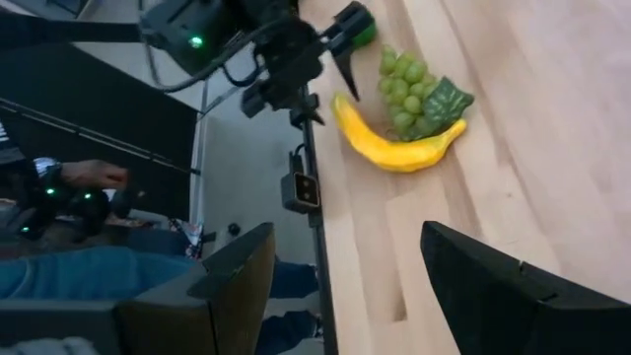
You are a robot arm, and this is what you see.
Q: Depth of pixel (185,98) from the viewer?
A: 8.6 ft
Q: How far back is pixel (204,229) relative to pixel (303,267), as seen by the camera?
A: 2.4 ft
Q: Could you estimate how far pixel (443,213) is from the camera?
A: 1.1 ft
Q: how far away is pixel (274,134) from the camera in this shot
A: 6.2 ft
Q: Which is further into the scene, pixel (94,131) or pixel (45,327)?
A: Pixel (94,131)
Q: Tell me how far it is between pixel (303,267) and pixel (185,98).
A: 6.3 ft
Q: Kindly provide the distance between pixel (45,327) and pixel (274,134).
A: 6.2 ft
